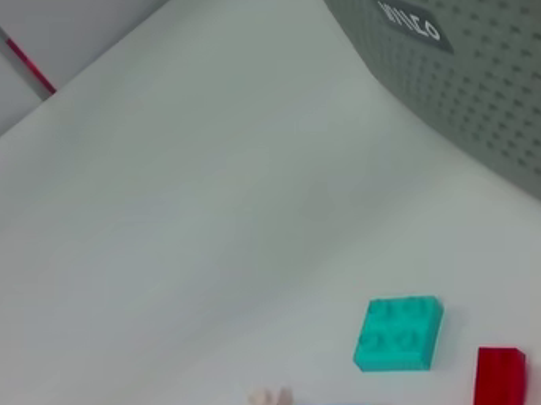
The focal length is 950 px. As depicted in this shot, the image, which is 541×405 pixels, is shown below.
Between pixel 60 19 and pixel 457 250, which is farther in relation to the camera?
pixel 60 19

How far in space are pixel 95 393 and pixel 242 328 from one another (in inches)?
3.56

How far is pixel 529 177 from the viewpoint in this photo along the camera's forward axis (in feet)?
1.292

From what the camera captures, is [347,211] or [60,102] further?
[60,102]

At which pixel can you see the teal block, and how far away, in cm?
(399, 333), 39.8 cm

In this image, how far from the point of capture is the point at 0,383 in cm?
55.3

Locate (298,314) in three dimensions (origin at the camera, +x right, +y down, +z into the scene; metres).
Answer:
(0.013, 0.052, 0.454)

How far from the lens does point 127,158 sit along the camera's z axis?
0.652 meters

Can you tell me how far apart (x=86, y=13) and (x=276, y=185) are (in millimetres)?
351

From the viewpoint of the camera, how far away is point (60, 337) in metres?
0.550

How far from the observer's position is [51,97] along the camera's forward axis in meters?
0.806

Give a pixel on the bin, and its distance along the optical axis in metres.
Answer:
[510, 41], 0.310 metres

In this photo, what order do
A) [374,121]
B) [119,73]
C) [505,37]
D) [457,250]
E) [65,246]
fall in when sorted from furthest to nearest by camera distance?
[119,73] > [65,246] > [374,121] > [457,250] > [505,37]

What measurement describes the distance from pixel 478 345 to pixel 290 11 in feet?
1.136

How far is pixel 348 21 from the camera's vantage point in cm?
46.9

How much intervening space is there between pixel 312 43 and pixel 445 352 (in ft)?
0.923

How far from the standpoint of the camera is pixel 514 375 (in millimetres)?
353

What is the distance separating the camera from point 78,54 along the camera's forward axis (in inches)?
32.40

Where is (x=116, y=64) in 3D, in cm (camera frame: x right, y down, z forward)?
(-12.6, -11.3, 77.4)
